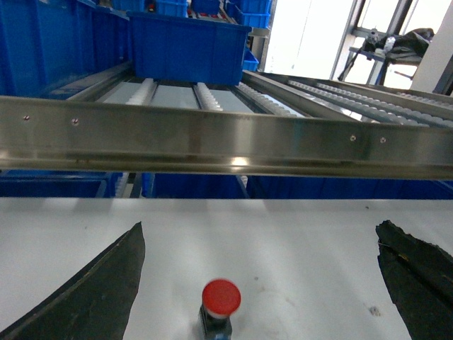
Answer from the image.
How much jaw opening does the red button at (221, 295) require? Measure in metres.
0.036 m
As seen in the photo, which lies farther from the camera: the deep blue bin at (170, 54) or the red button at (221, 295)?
the deep blue bin
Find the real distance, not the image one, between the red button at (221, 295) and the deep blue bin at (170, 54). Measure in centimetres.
74.1 cm
